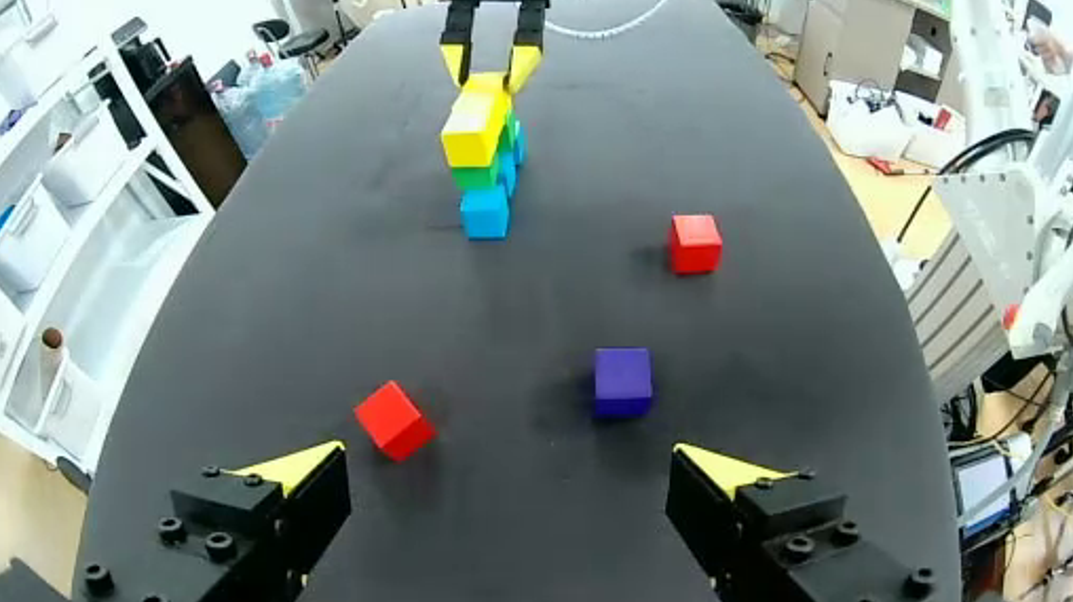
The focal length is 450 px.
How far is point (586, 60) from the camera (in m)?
0.52
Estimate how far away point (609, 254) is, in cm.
32.3
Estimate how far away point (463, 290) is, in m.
0.32
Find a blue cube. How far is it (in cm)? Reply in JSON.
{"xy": [482, 205], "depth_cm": 32.5}
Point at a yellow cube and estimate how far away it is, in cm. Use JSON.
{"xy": [469, 136], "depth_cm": 28.9}
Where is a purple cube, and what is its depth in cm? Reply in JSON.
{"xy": [624, 385], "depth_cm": 22.9}
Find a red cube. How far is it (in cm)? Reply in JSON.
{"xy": [389, 415], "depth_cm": 23.7}
